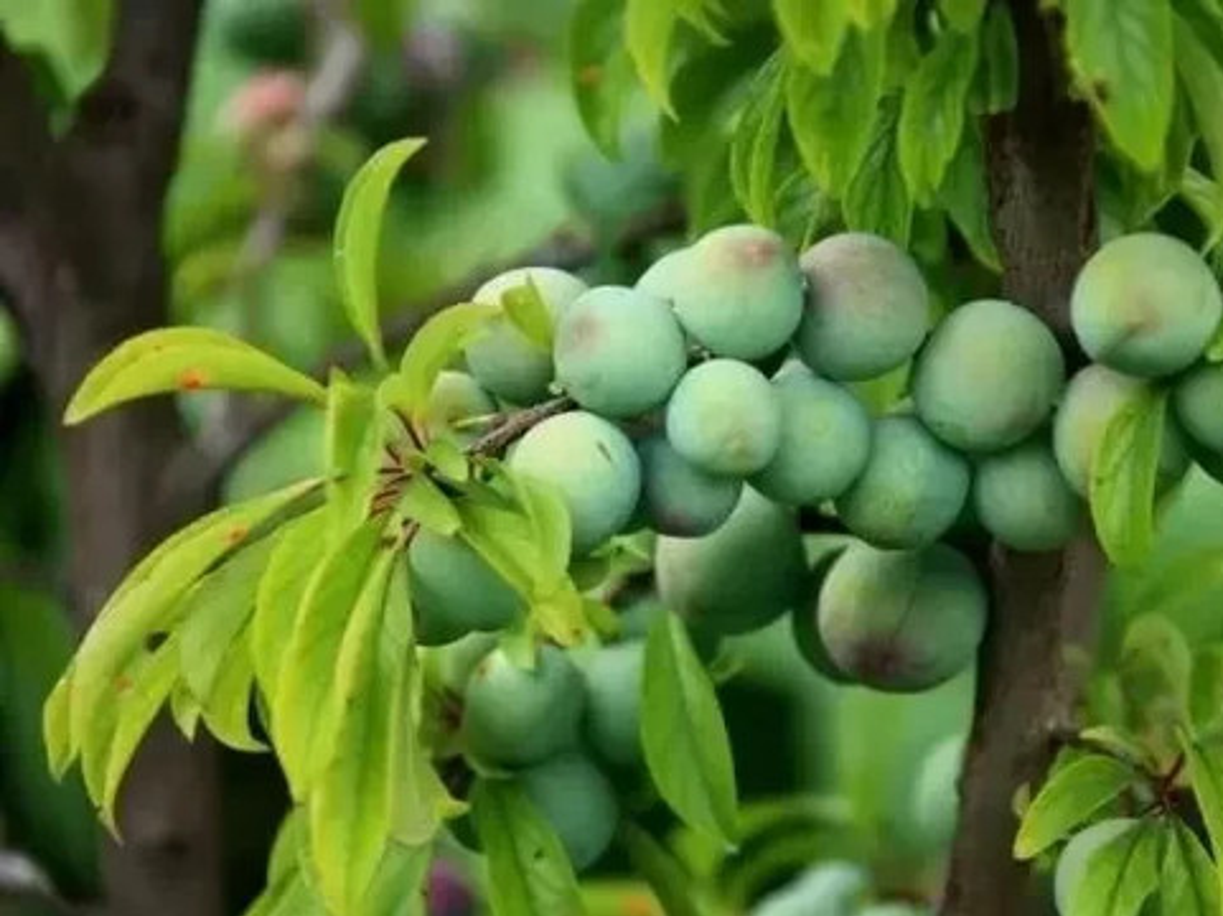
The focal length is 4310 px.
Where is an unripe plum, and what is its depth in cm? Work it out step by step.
Position in the image: (901, 617)
Endpoints: (817, 617), (985, 617)
Size in the image = 985 − 817 = 168 px
Actual size ≈ 4.1 cm
Depth = focal length × actual size ÷ size in the image = 4310 × 4.1 ÷ 168 = 105.2 cm
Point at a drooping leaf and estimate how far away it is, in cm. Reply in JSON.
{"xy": [359, 746], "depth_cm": 90.0}
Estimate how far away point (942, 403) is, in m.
0.967
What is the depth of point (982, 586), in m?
1.049
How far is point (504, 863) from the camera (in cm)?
103.0
